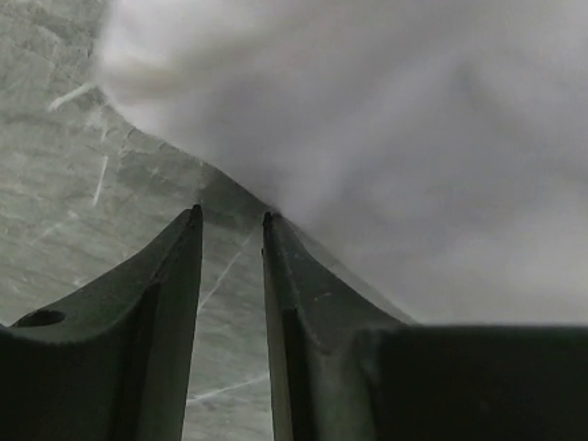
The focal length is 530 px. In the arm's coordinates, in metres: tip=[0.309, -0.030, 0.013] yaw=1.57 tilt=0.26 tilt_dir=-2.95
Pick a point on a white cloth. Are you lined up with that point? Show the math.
White cloth: at (418, 34)
Spot straight below the gripper: (234, 207)
Gap right in the image ≈ 0.042 m
Gap up in the image ≈ 0.057 m
Image right, in the arm's axes = (cos(yaw), sin(yaw)) = (cos(1.57), sin(1.57)) = (0.001, 1.000)
Image up, in the arm's axes = (-sin(yaw), cos(yaw)) = (-1.000, 0.001)
Move = gap right · image right + gap up · image up = 0.042 · (0.001, 1.000) + 0.057 · (-1.000, 0.001) = (-0.057, 0.042) m
New position = tip + move = (0.309, -0.030) + (-0.057, 0.042) = (0.252, 0.012) m
Length of the move = √((-0.057)² + 0.042²) = 0.071 m
Lined up (within 0.02 m)? 0.071 ≥ 0.02, so no
